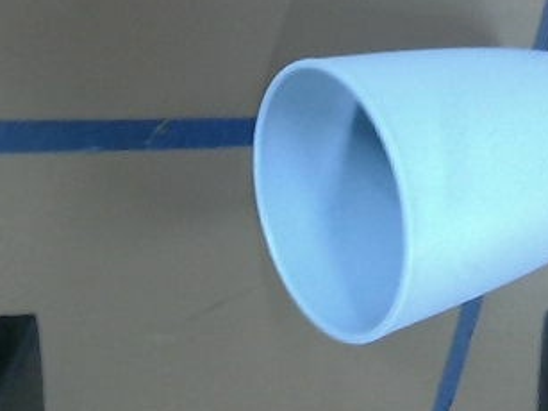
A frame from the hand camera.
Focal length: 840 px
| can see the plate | N |
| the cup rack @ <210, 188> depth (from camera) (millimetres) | not in view |
